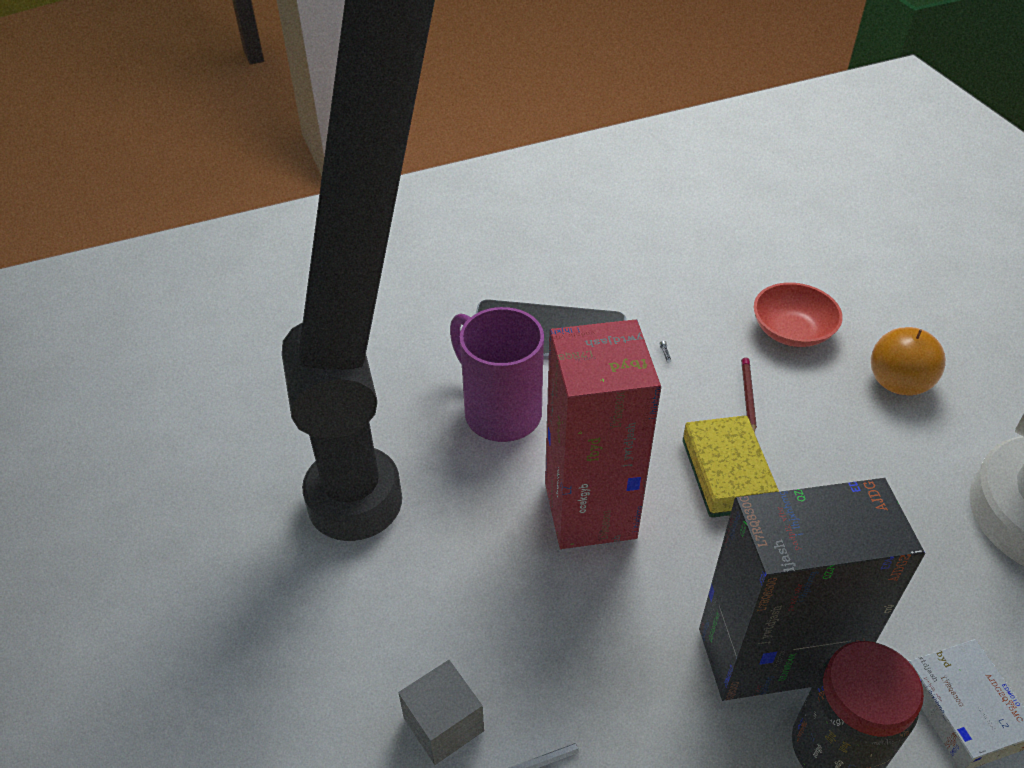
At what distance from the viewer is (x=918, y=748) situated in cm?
67.8

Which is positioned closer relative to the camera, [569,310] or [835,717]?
[835,717]

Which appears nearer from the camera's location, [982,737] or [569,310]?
[982,737]

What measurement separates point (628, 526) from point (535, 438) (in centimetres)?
13.6

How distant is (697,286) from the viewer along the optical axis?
1.020 m

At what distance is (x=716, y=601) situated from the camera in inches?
27.01

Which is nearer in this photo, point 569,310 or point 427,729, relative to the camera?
point 427,729

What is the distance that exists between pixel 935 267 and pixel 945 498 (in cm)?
32.2

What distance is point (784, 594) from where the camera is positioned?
59.8 cm

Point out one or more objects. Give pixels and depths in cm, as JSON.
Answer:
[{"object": "box", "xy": [804, 582], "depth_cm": 59.0}]

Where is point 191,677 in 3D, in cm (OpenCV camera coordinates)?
(-24.2, 22.1, 71.8)

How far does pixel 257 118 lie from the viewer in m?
2.655

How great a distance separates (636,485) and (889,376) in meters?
0.301

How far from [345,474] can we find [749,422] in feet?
1.186

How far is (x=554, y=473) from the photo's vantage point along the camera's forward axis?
770 mm

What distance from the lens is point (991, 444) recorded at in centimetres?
86.8

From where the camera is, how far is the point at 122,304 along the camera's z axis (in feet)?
3.303

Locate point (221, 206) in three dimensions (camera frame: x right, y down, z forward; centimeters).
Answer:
(-72.5, -44.3, 237.6)
